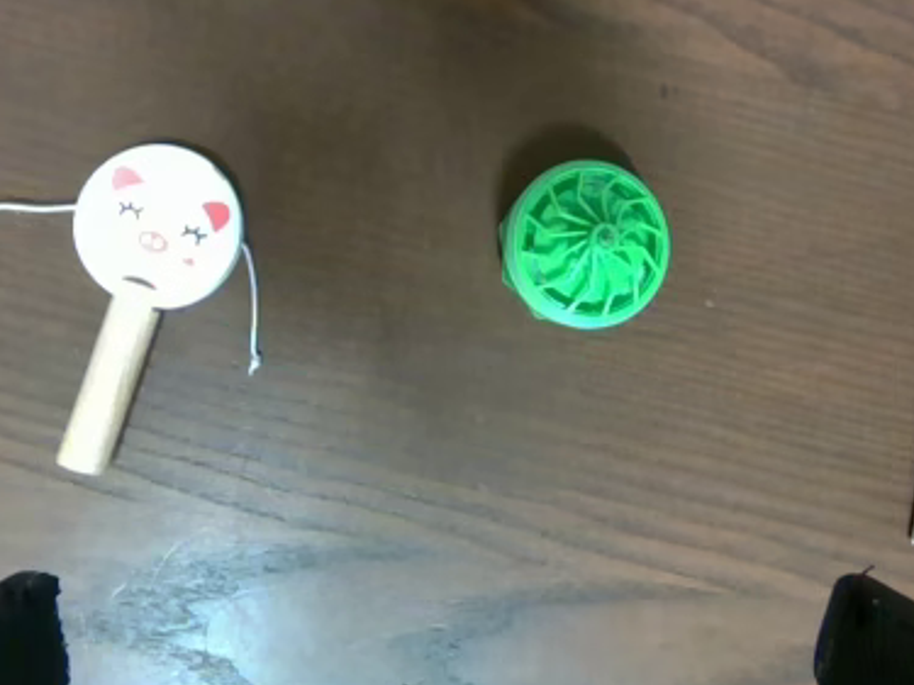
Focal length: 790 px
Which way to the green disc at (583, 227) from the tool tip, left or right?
Right.

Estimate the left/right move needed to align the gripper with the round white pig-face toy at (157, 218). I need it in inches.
3.3 inches left.

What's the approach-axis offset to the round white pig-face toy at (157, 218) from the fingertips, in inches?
6.3 inches.

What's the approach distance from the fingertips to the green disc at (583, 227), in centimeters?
15.9 centimeters.

